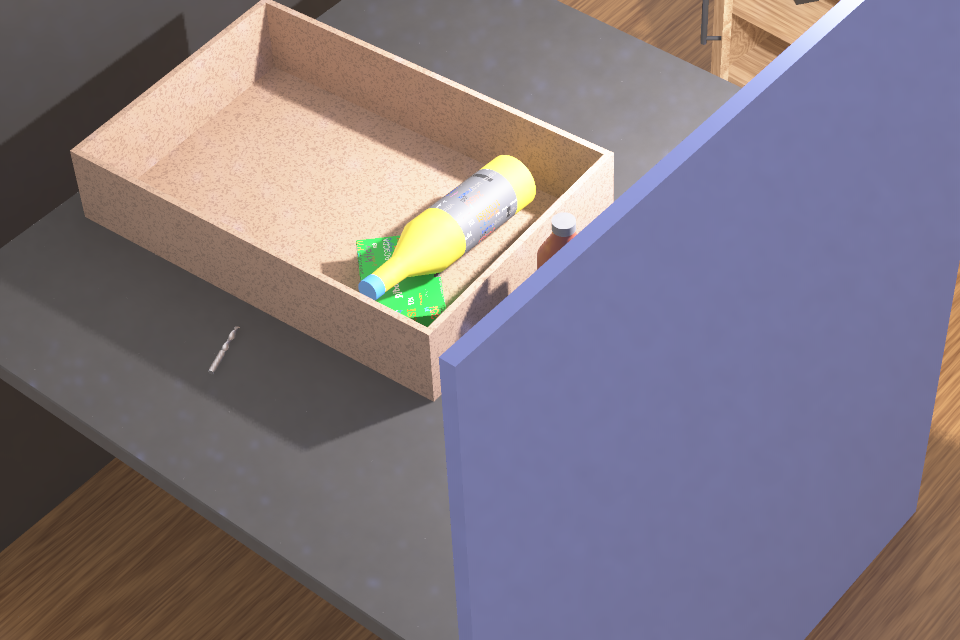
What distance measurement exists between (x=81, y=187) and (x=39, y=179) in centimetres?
21.7

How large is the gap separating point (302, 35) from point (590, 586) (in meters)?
0.991

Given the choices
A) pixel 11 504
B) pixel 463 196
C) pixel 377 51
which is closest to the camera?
pixel 463 196

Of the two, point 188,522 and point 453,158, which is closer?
point 453,158

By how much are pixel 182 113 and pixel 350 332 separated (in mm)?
503

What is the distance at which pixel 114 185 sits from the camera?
2.825m

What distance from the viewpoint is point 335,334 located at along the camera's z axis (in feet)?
8.901

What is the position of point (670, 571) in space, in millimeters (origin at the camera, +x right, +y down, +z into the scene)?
(236, 312, 2652)

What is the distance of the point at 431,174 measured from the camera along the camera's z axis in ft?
9.704

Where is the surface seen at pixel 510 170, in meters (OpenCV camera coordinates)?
(0.040, -0.197, 2.814)

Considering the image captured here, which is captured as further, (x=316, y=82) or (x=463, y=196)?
(x=316, y=82)

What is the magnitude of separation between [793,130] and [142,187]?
2.960 feet

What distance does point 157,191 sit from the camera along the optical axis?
277.9cm

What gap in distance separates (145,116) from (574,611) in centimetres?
95.6

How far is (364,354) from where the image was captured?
8.857 ft

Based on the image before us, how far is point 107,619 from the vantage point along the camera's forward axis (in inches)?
130.13

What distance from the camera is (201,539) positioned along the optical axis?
134.19 inches

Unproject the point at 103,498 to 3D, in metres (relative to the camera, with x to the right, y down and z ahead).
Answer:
(-0.611, 0.290, 3.475)

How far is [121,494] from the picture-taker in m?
3.479

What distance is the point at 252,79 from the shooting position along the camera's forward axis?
3102mm

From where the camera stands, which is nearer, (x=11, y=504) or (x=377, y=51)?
(x=377, y=51)

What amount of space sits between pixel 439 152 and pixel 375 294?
388 millimetres

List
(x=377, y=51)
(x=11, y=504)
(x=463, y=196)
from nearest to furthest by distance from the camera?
(x=463, y=196), (x=377, y=51), (x=11, y=504)
